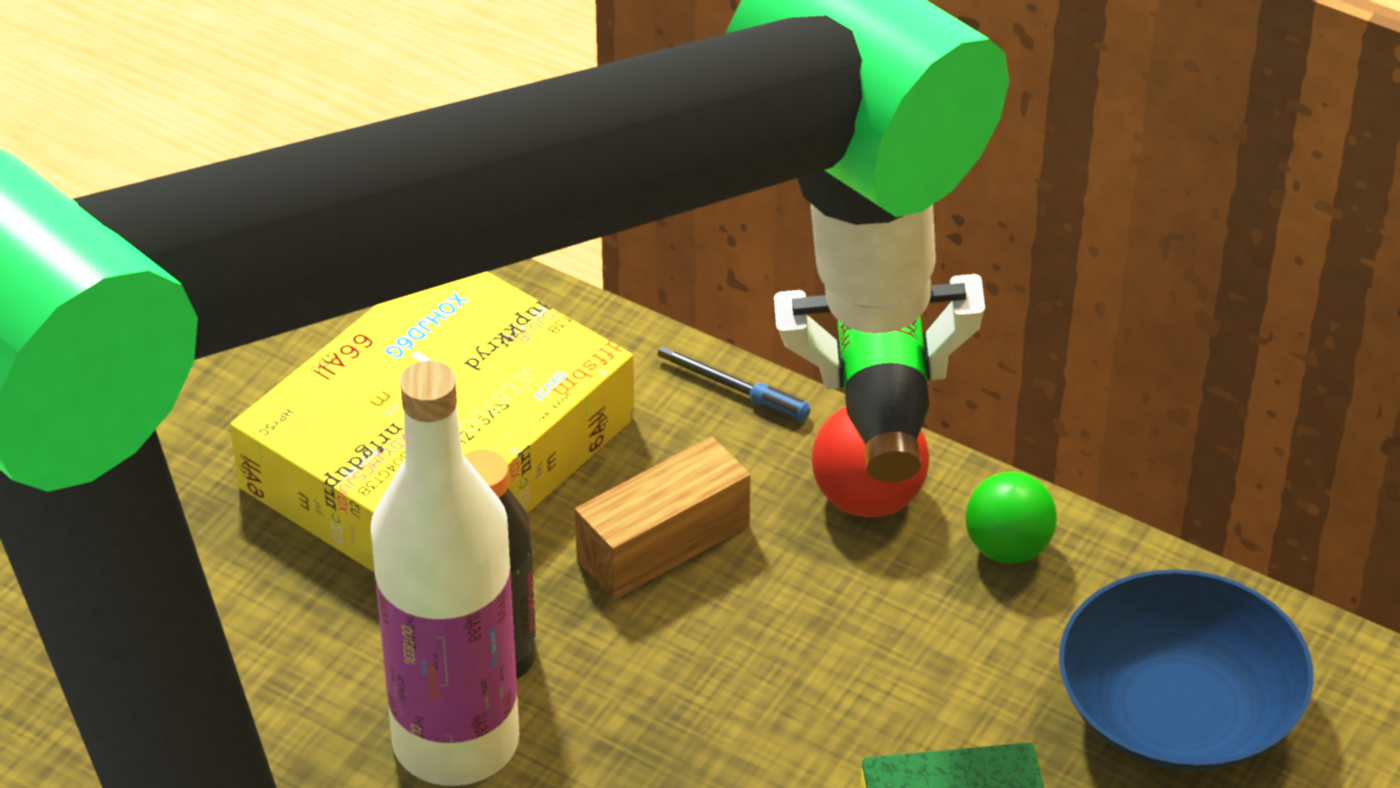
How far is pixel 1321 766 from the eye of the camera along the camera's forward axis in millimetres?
2031

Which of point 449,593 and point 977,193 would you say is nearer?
point 449,593

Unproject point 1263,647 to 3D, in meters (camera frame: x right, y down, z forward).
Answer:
(0.339, 0.153, 2.068)

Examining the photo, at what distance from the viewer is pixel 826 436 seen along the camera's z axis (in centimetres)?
214.0

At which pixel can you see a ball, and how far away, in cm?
(1011, 517), 210.3 cm

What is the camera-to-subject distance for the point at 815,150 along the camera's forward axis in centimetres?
166.7

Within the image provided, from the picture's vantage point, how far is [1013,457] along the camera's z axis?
8.997 ft

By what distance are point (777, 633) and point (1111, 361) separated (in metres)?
0.599

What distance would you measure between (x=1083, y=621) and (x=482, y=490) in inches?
15.71

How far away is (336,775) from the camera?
79.71 inches

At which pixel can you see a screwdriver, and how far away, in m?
(755, 392), 2.228 m

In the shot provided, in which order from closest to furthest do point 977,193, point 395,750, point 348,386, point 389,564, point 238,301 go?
point 238,301, point 389,564, point 395,750, point 348,386, point 977,193

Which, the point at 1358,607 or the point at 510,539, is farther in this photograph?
the point at 1358,607

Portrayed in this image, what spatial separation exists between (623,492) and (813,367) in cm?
70.7

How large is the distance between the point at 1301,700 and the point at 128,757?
2.521 ft

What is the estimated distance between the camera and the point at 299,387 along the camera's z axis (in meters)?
2.166

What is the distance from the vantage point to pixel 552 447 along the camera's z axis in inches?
84.91

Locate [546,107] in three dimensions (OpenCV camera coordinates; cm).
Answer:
(-6.9, -12.9, 154.6)

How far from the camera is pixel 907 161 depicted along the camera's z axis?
66.95 inches
